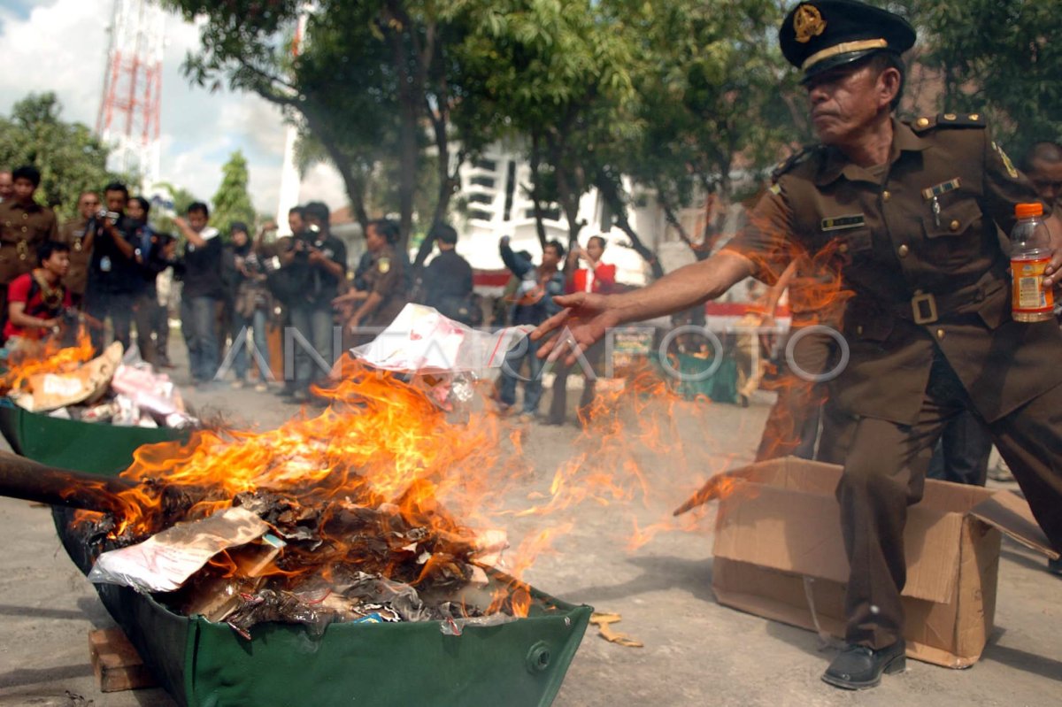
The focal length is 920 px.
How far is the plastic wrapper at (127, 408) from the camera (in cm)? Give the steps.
Edge pixels: (124, 395), (124, 425)
Physical size ≈ 18.9 cm
Size in pixels = 425 - 395 = 30 px
Distance from the camera = focal length × physical size / size in pixels = 920 × 18.9 / 30 = 579.6 cm
